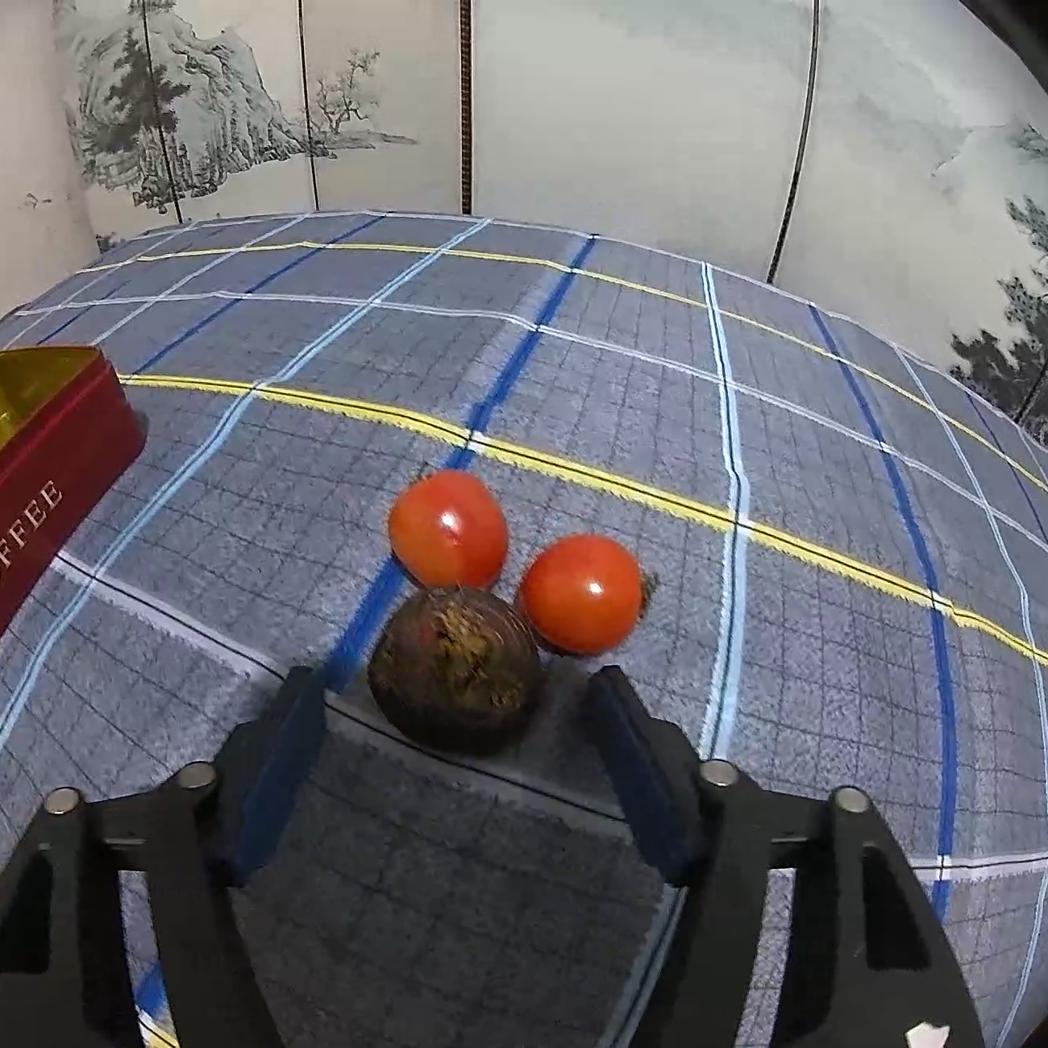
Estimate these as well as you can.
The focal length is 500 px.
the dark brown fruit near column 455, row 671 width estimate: 1.5 inches.
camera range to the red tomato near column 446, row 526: 4.9 inches.
